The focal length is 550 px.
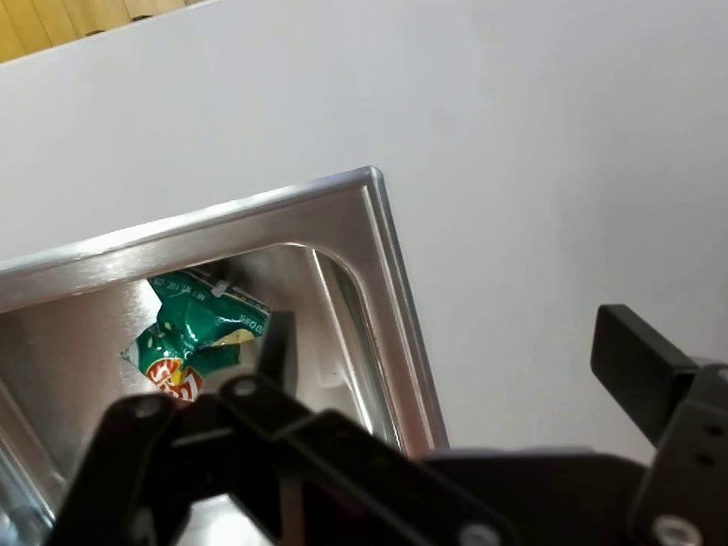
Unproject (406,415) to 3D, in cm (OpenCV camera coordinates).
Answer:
(3.1, 10.6, 41.4)

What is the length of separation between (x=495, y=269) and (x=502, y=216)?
36 mm

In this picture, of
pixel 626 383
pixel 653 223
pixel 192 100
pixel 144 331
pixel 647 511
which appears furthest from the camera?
pixel 144 331

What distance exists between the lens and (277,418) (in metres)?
0.10

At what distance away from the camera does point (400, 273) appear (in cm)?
36.3

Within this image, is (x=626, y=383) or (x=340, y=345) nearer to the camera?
(x=626, y=383)

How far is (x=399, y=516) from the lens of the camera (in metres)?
0.07

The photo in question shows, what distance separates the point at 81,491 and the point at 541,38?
0.31 m

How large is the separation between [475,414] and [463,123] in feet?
0.70

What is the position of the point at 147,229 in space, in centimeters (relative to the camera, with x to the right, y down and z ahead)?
(-13.8, -2.8, 34.6)

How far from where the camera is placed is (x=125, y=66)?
30.8cm

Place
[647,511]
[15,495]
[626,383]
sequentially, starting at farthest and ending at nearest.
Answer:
[15,495] > [626,383] > [647,511]

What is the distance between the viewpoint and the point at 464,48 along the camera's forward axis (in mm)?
308

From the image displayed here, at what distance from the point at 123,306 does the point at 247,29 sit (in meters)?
0.30

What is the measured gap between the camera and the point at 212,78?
0.31 metres

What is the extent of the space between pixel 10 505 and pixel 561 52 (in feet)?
2.06

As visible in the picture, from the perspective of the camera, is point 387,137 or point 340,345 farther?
point 340,345

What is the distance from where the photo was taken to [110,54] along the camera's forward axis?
0.31 meters

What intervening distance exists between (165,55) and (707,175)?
0.33m

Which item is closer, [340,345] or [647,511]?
[647,511]

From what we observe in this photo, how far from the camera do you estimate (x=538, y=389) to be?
1.332 feet

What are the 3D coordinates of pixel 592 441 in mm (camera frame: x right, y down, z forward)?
(172, 128, 428)

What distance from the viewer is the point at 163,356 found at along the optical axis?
0.44m
